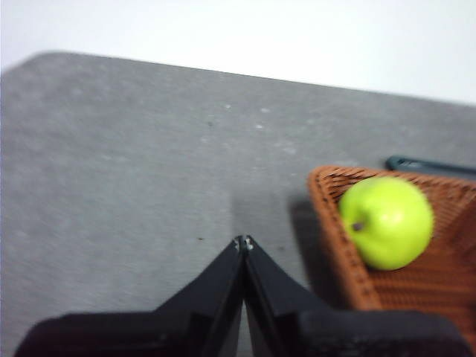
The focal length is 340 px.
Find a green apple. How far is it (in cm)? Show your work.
Position in the image: (387, 222)
Endpoints: (363, 180), (414, 259)
Span in pixels = √((414 − 363)² + (259 − 180)²) = 94 px
True span ≈ 7.0 cm
Depth = focal length × true span / span in pixels = 340 × 7.0 / 94 = 25.3 cm
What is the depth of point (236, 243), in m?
0.123
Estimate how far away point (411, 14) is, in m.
0.705
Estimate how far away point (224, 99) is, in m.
0.601
